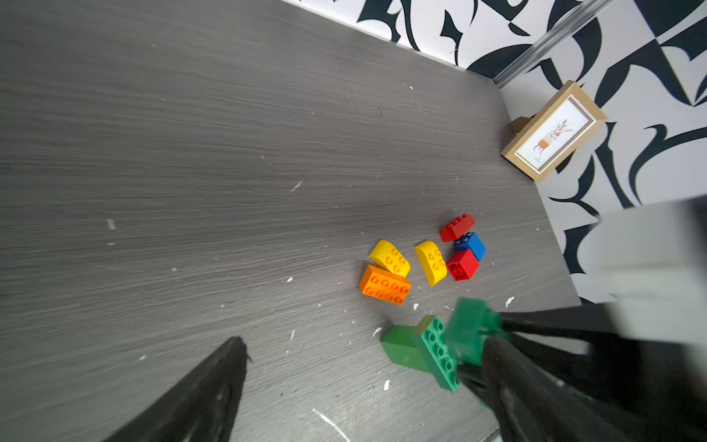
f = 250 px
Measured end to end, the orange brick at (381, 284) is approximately 7 centimetres.
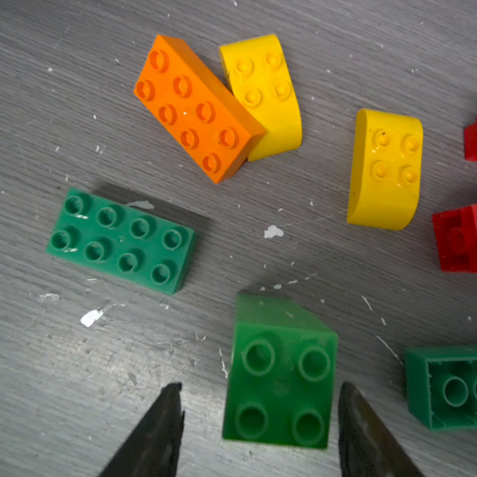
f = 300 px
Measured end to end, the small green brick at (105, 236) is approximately 6 centimetres.
